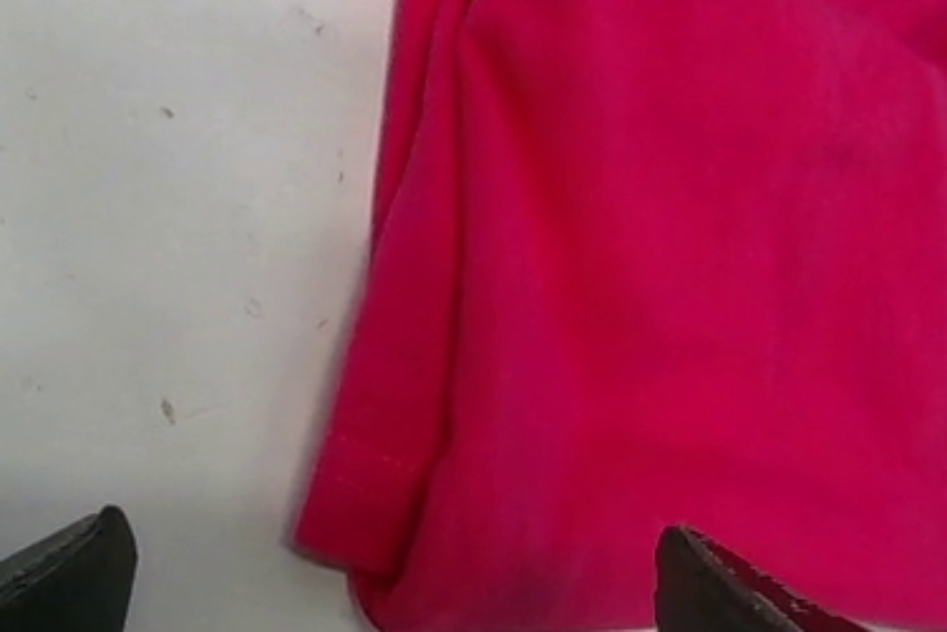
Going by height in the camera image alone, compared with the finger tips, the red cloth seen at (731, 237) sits higher.
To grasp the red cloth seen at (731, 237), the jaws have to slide right.
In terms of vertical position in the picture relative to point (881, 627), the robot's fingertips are further up.
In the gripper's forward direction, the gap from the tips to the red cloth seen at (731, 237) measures 8.9 cm.
